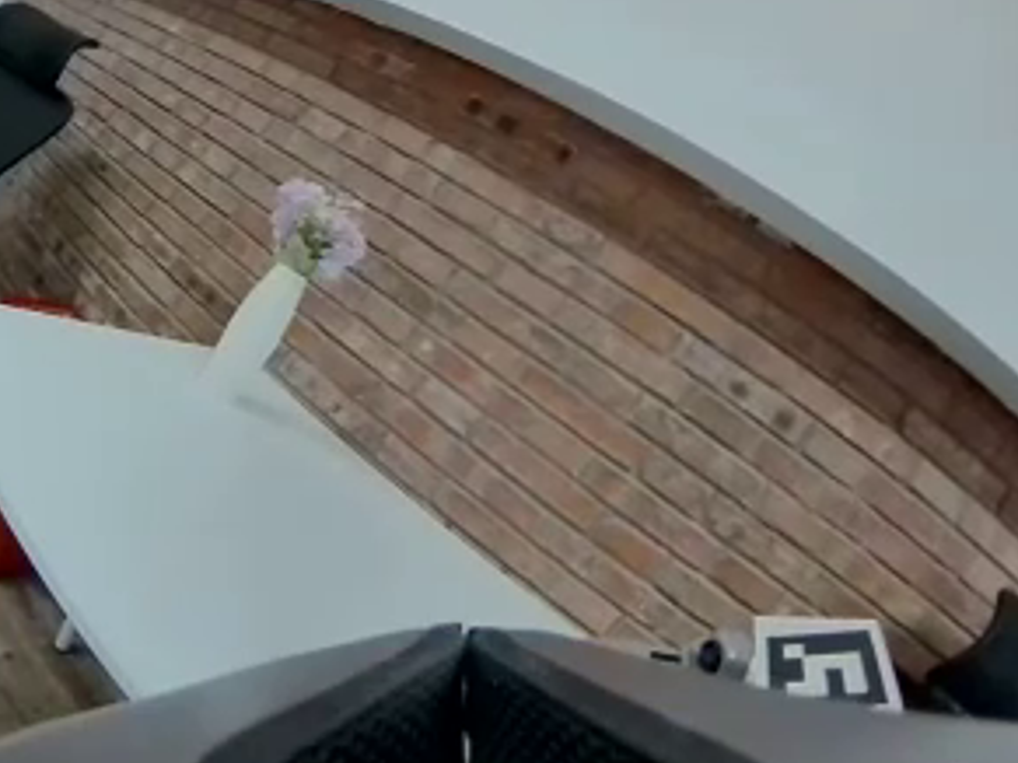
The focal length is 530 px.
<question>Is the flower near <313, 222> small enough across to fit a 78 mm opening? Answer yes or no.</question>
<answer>no</answer>
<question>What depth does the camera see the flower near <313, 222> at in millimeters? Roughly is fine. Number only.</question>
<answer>663</answer>
